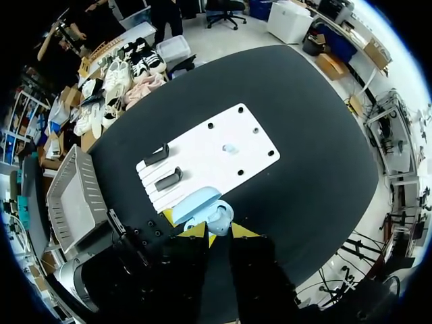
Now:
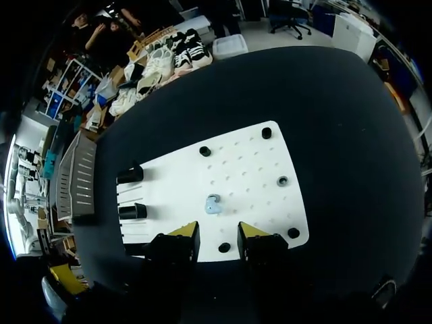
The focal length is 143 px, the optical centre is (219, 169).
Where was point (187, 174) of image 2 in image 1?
[203, 141]
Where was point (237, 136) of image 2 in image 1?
[226, 114]
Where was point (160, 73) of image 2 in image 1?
[123, 84]
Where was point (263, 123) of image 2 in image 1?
[237, 105]
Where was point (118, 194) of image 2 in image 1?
[143, 178]
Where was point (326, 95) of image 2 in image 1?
[268, 83]
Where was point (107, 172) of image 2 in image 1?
[118, 173]
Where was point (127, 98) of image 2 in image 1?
[91, 114]
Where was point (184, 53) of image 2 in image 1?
[141, 62]
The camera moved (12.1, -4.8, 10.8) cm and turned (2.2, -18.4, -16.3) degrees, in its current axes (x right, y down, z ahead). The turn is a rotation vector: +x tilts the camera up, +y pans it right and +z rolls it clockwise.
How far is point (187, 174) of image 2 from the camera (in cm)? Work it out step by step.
In image 1: (203, 141)
Lens distortion: small
Corrected for the turn = (203, 141) rotated by (-2.2, 18.4, 16.3) degrees = (257, 149)
Disparity in x = 257 - 187 = 70 px
Pixels from centre = 257 - 219 = 38 px
Depth = (focal length × move right - pixels from centre × move ahead) / disparity = (143 × 12.1 - 38 × 10.8) / 70 = (1730.3 - 410.4) / 70 = 1319.9 / 70 = 18.9 cm
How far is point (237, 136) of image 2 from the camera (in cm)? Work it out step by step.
In image 1: (226, 114)
Lens distortion: small
Corrected for the turn = (226, 114) rotated by (-2.2, 18.4, 16.3) degrees = (290, 127)
Disparity in x = 290 - 237 = 53 px
Pixels from centre = 290 - 219 = 71 px
Depth = (focal length × move right - pixels from centre × move ahead) / disparity = (143 × 12.1 - 71 × 10.8) / 53 = (1730.3 - 766.8) / 53 = 963.5 / 53 = 18.2 cm
